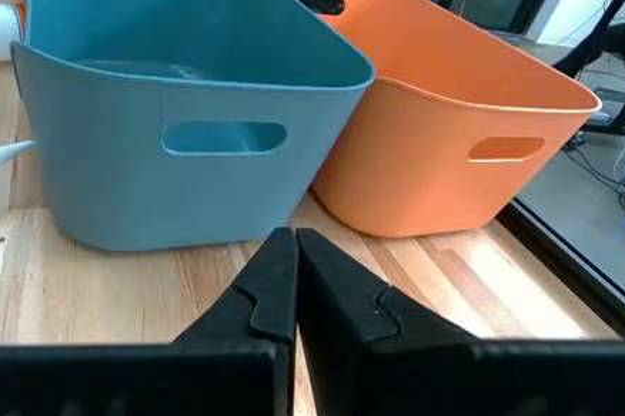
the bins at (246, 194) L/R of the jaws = left
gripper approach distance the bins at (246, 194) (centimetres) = 13.2
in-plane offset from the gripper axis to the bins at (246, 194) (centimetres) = left by 1.9 / down by 4.7
